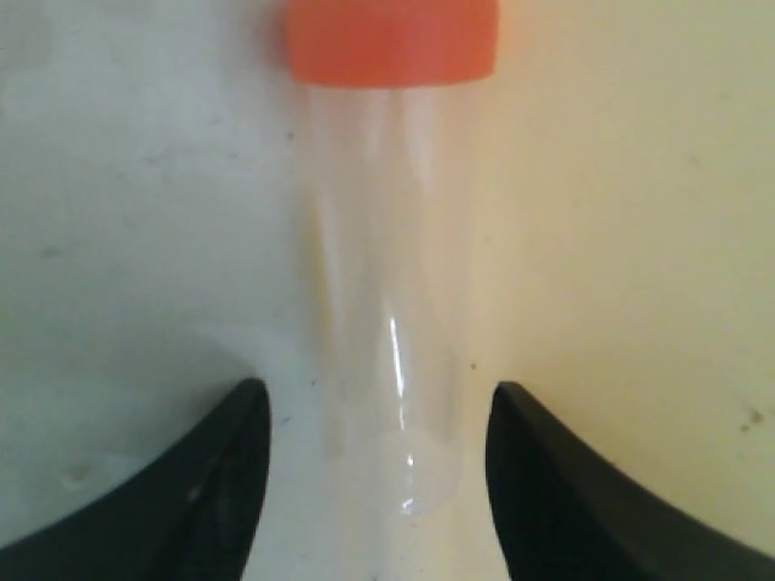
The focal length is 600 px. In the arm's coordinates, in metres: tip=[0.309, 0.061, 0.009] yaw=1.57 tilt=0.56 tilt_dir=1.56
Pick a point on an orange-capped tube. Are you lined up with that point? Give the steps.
Orange-capped tube: pixel (389, 303)
Spot straight below the gripper: (357, 397)
Error right in the image ≈ 0.006 m
Error up in the image ≈ 0.022 m
Image right, in the arm's axes = (cos(yaw), sin(yaw)) = (cos(1.57), sin(1.57)) = (0.001, 1.000)
Image up, in the arm's axes = (-sin(yaw), cos(yaw)) = (-1.000, 0.001)
Move = error right × image right + error up × image up = 0.006 × (0.001, 1.000) + 0.022 × (-1.000, 0.001) = (-0.022, 0.006) m
Target = tip + move = (0.309, 0.061) + (-0.022, 0.006) = (0.287, 0.067) m
Distance to move = √((-0.022)² + 0.006²) = 0.023 m
Lined up (within 0.02 m)? 0.023 ≥ 0.02, so no
